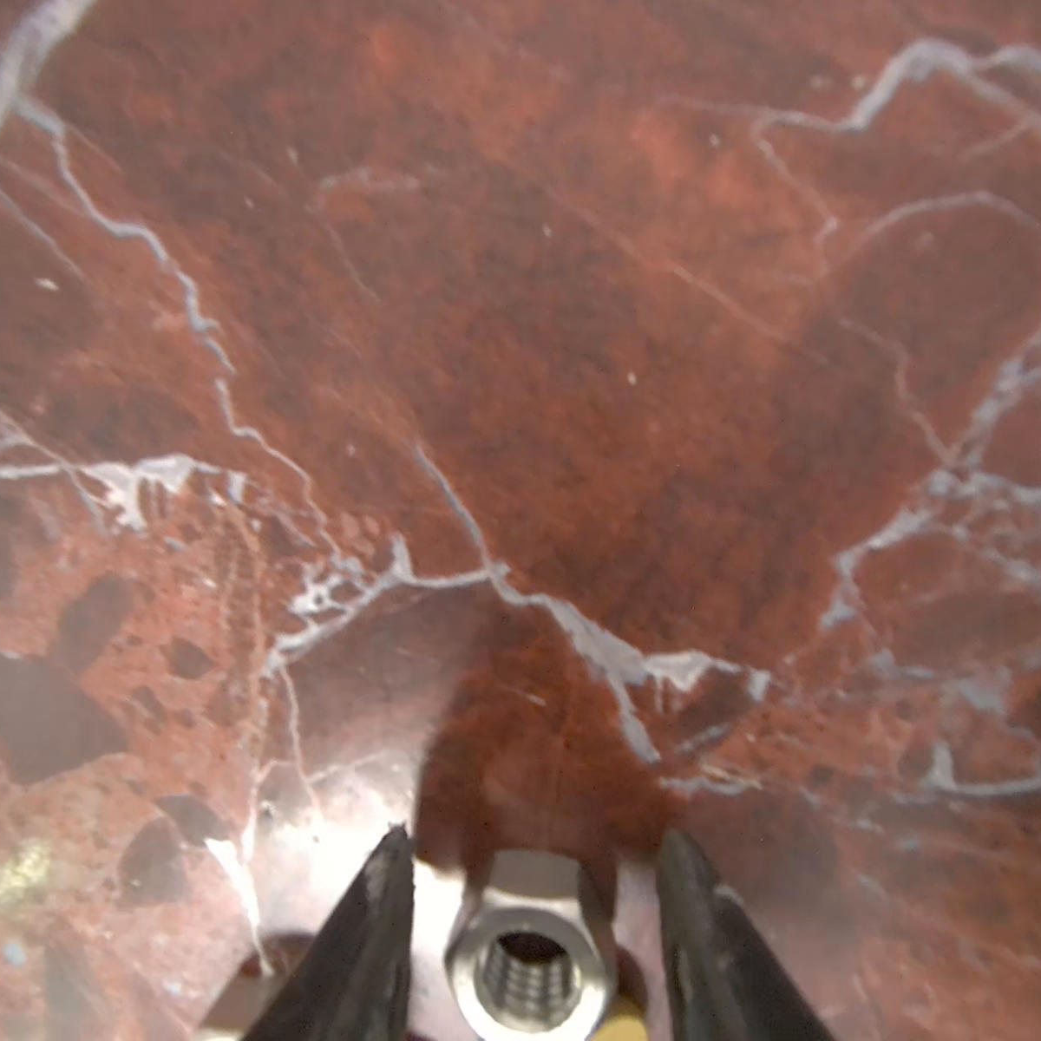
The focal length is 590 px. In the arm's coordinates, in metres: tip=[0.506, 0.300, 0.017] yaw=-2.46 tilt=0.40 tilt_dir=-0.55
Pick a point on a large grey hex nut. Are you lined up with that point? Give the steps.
Large grey hex nut: pixel (528, 956)
Going straight down, the gripper lands at: (521, 862)
Gap right in the picture ≈ 0.001 m
Gap up in the picture ≈ -0.016 m
Picture right, in the arm's axes = (cos(yaw), sin(yaw)) = (cos(-2.46), sin(-2.46)) = (-0.777, -0.630)
Picture up, in the arm's axes = (-sin(yaw), cos(yaw)) = (0.630, -0.777)
Move = gap right × picture right + gap up × picture up = 0.001 × (-0.777, -0.630) + (-0.016) × (0.630, -0.777) = (-0.011, 0.012) m
Target = tip + move = (0.506, 0.300) + (-0.011, 0.012) = (0.495, 0.312) m
Distance to move = √((-0.011)² + 0.012²) = 0.016 m
Lined up (within 0.02 m)? 0.016 < 0.02, so yes
